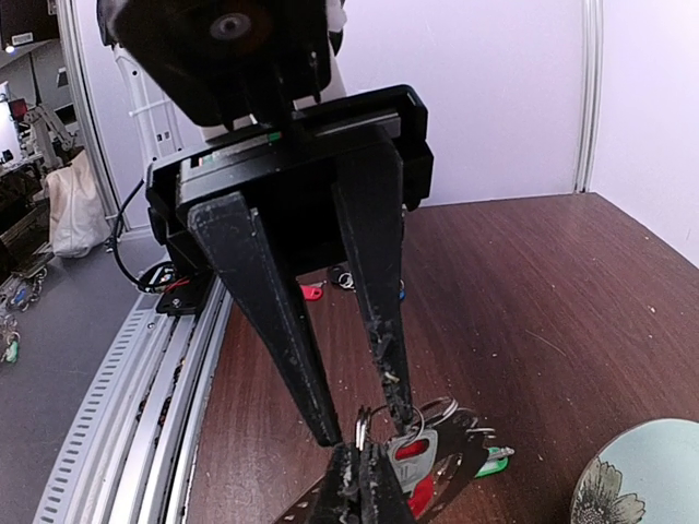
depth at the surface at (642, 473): 19.6 cm.
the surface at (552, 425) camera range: 26.6 cm.
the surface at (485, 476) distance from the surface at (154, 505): 26.5 cm.
